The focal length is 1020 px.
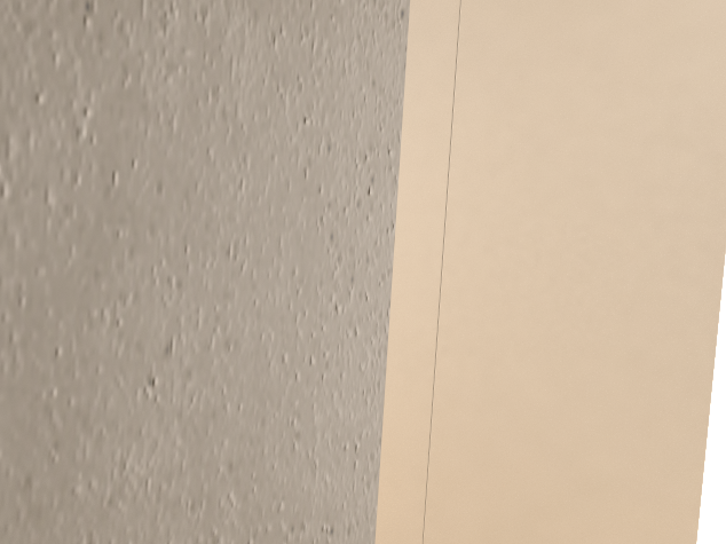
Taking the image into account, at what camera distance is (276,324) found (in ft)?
1.34

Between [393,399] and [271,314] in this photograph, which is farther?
[393,399]

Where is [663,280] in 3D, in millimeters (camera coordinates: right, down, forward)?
(818, 22, 2768)

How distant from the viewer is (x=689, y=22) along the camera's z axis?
8.88 ft

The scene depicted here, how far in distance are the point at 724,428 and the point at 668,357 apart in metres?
0.51

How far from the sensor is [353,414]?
1.58 feet

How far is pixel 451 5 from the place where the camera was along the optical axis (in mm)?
2994

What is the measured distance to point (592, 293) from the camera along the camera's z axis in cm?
286

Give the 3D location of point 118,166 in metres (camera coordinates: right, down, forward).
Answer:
(-0.08, -0.03, 0.31)

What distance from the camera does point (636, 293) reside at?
9.19 ft

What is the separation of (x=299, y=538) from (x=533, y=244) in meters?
2.54

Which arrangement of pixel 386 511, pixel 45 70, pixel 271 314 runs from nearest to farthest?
pixel 45 70, pixel 271 314, pixel 386 511

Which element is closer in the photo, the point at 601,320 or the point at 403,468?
the point at 601,320

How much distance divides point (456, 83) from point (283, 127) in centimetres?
266

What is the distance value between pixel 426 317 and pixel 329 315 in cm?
264

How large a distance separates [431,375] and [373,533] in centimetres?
258

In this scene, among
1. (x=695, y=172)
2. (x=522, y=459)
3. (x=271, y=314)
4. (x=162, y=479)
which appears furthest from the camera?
(x=522, y=459)

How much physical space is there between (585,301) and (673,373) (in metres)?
0.31

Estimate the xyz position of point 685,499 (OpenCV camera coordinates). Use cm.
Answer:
(88, 62, 277)

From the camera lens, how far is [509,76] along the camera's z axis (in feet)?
9.61

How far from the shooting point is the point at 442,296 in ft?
10.0

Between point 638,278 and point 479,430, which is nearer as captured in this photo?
point 638,278

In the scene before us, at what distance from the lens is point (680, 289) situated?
9.02 feet
